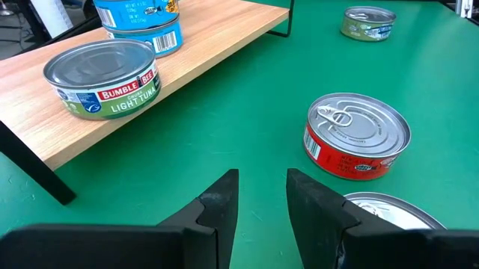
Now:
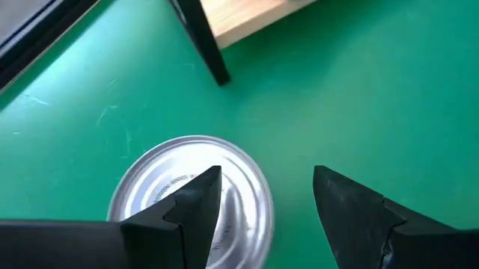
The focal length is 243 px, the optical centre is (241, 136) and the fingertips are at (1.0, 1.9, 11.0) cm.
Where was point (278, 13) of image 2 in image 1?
[102, 133]
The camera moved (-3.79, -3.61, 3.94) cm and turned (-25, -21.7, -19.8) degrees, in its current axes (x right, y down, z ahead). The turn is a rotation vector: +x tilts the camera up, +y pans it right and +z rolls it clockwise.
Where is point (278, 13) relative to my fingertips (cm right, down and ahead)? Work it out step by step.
Same point in image 1: (102, 133)
Lens distortion: small
Corrected for the turn = (102, 133) rotated by (25, 21.7, 19.8) degrees = (223, -6)
Parallax in x = 223 - 278 = -55 px
Pixels from centre = 223 - 241 = -18 px
Depth = (focal length × move right - pixels from centre × move ahead) / parallax = (243 × (-3.79) - (-18) × 3.94) / (-55) = (-920.97 - (-70.92)) / (-55) = -850.05 / (-55) = 15.5 cm
Right of the camera = (x - centre x) × depth / focal length = (278 - 241) × 15.5 / 243 = 2.4 cm
Down from the camera = (y - centre y) × depth / focal length = (13 - 136) × 15.5 / 243 = -7.8 cm
From the fingertips = (right, down, depth) - fingertips = (2.4, -7.8, 15.5) - (1.0, 1.9, 11.0) = (1.4, -9.7, 4.5) cm
If I closed now, would that point be between the fingertips? no
